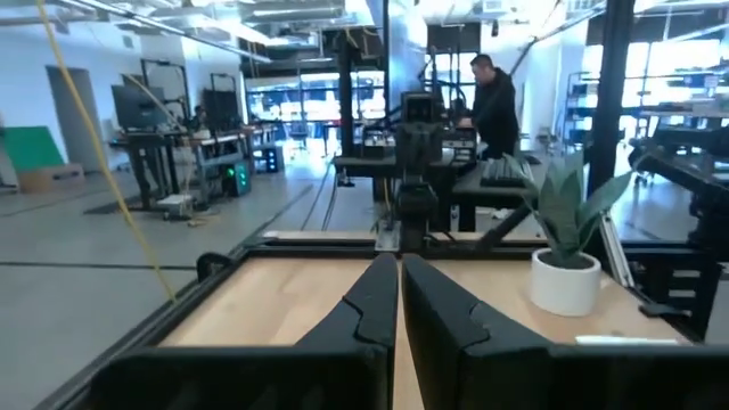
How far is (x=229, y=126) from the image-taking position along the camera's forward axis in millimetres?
4942

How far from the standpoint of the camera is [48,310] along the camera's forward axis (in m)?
2.266

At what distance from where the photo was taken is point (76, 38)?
4745mm

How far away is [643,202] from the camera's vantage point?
3667 millimetres

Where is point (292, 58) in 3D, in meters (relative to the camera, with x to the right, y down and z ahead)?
(-1.078, -2.148, 5.248)

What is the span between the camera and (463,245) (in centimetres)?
79.0

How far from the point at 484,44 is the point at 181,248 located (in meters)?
4.306

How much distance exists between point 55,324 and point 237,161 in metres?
3.120

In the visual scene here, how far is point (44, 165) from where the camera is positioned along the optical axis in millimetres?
5258

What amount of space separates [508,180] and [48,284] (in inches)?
124.98

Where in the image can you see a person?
(496,105)

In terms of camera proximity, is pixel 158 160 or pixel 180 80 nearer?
pixel 158 160

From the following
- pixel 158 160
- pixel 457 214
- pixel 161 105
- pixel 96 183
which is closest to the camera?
pixel 457 214

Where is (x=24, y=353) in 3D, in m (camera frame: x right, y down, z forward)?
(-1.740, 0.733, 1.855)

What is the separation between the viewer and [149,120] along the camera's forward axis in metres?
4.037

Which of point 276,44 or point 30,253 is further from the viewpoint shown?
point 276,44

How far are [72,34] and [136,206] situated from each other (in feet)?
8.019

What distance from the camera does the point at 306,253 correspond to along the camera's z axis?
0.815m
